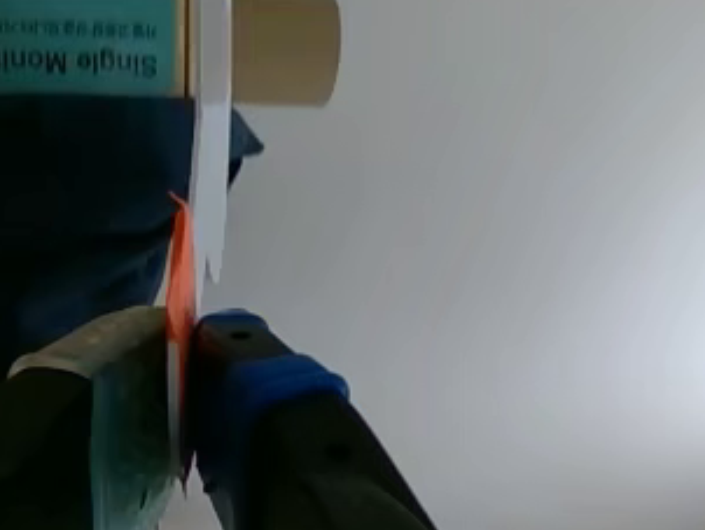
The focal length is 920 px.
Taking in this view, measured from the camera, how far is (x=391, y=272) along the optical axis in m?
1.522

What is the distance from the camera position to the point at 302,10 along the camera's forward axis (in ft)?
1.976

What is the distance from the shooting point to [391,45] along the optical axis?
1.146 meters

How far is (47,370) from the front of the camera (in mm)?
99

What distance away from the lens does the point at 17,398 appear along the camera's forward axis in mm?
93

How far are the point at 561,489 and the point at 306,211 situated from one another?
3.648 ft

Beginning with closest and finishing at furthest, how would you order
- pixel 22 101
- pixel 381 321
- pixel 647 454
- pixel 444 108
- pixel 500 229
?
pixel 22 101
pixel 444 108
pixel 500 229
pixel 381 321
pixel 647 454

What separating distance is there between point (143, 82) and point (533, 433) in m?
1.544

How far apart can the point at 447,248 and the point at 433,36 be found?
0.419m

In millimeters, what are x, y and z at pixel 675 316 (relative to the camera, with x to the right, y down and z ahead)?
(547, 90, 1601)

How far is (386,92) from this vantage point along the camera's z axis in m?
1.206

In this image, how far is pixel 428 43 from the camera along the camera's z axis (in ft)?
3.749

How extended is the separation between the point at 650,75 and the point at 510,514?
1.392 meters

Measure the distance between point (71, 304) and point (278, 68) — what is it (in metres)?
0.213

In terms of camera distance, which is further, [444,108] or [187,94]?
[444,108]

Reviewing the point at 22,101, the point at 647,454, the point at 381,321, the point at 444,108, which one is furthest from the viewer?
the point at 647,454

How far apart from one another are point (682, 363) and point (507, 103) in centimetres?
74.8

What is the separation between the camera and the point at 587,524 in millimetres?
2303

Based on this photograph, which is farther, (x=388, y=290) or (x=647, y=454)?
(x=647, y=454)

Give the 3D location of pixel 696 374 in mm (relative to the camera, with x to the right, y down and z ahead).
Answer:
(638, 207, 1744)

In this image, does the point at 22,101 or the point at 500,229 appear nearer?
the point at 22,101

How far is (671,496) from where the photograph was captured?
2.165m

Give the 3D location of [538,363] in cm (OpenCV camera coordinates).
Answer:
(34.3, 18.5, 173.1)
